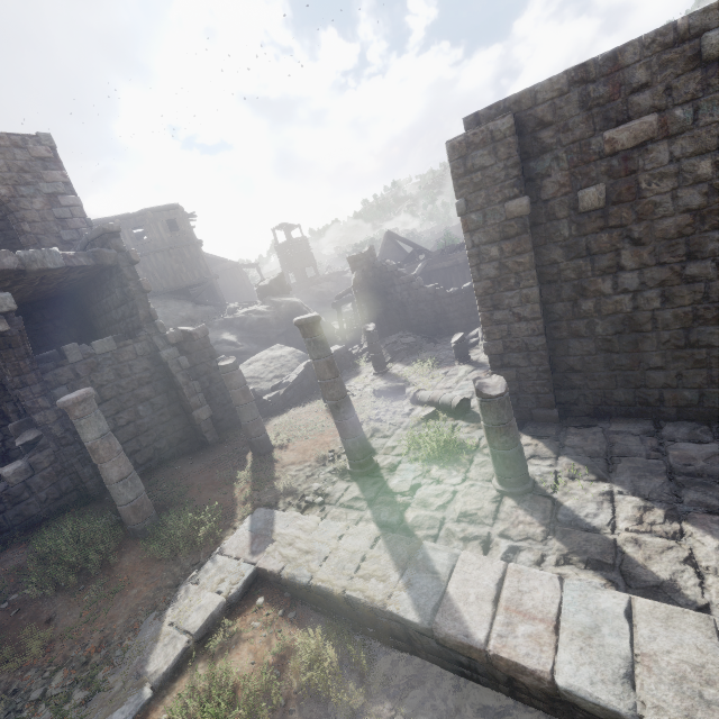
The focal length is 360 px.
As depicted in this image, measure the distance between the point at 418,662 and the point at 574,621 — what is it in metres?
2.00

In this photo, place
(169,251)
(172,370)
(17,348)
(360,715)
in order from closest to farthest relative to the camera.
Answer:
(360,715)
(17,348)
(172,370)
(169,251)

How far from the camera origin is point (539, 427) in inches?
330

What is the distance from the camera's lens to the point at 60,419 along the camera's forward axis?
8.86m

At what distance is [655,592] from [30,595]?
977 cm

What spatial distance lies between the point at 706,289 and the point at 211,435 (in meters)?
12.5

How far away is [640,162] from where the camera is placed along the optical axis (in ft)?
20.4

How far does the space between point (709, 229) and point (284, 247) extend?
4867 centimetres

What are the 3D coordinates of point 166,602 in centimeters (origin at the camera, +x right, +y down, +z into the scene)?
(-334, 422, 623)

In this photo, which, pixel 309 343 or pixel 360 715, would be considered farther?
pixel 309 343

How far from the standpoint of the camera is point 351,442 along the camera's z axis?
27.4 ft

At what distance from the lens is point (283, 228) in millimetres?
49031

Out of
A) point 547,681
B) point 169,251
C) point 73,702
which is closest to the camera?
point 547,681

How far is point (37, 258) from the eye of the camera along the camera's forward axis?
8.30m

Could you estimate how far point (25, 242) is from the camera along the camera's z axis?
12406 mm

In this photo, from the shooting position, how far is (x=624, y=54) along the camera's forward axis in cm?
587

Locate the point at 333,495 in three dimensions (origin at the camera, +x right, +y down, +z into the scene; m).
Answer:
(-0.60, 3.08, 8.12)

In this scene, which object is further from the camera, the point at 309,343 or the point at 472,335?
the point at 472,335

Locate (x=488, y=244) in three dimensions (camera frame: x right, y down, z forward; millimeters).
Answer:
(2727, -2441, 7621)

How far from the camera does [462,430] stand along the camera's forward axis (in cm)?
923

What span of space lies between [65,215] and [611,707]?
18520 millimetres

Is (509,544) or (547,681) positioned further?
(509,544)

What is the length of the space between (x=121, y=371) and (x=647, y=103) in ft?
42.8
